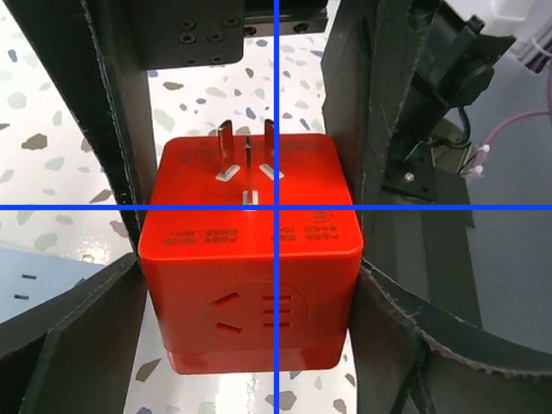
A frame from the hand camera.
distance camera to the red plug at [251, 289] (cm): 12.1
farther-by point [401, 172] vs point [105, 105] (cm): 32.7
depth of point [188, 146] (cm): 14.9
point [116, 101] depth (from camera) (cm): 11.1
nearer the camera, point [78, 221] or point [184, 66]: point [184, 66]
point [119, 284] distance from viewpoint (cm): 11.5
